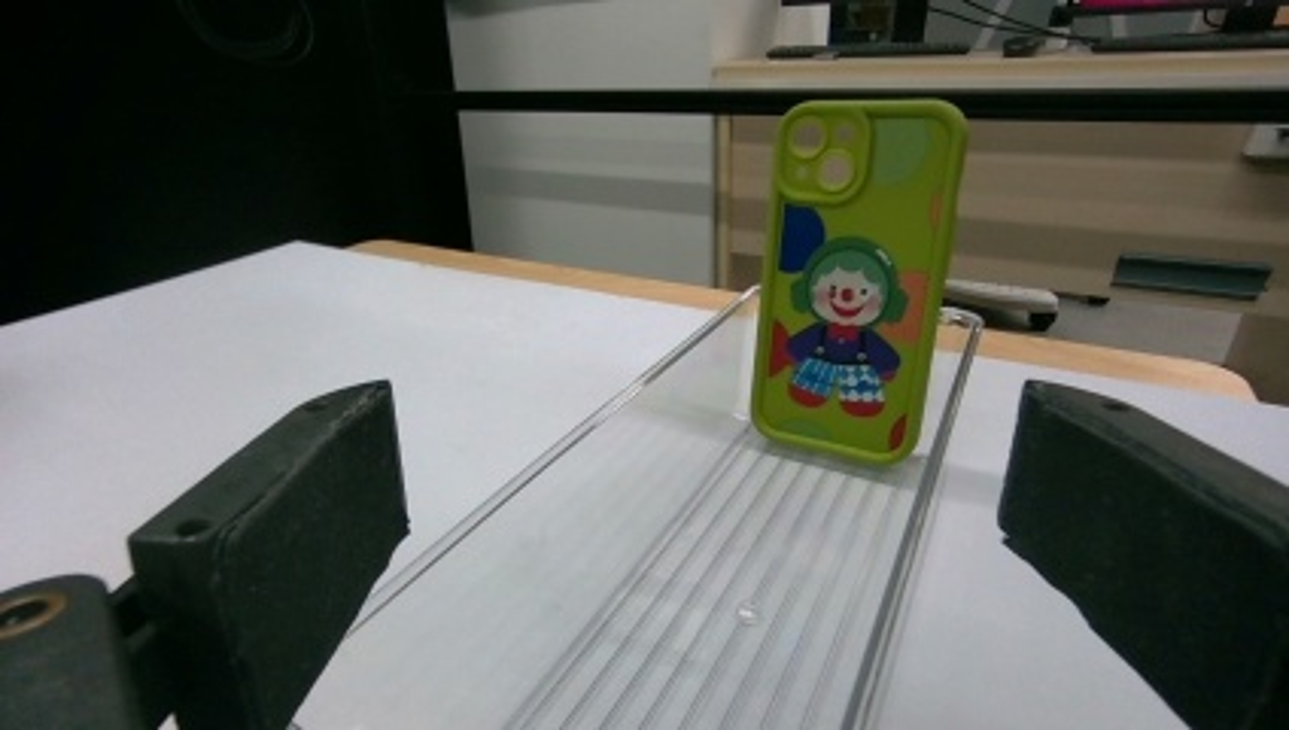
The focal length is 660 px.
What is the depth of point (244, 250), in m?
1.46
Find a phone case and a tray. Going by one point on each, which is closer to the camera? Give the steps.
Phone case: at (864, 174), depth ≈ 26.6 cm
Tray: at (664, 585), depth ≈ 23.9 cm
Depths: 23.9 < 26.6
Answer: tray
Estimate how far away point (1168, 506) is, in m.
0.07
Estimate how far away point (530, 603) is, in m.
0.22
